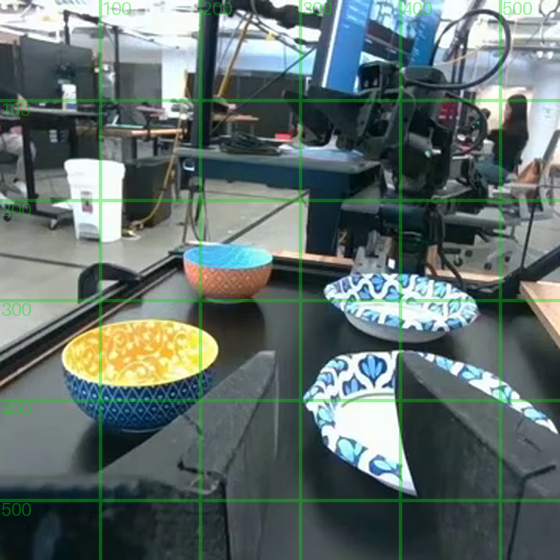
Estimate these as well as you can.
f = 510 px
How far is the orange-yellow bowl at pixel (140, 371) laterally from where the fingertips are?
left 14.6 cm
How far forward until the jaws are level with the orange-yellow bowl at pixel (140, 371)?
approx. 29.8 cm
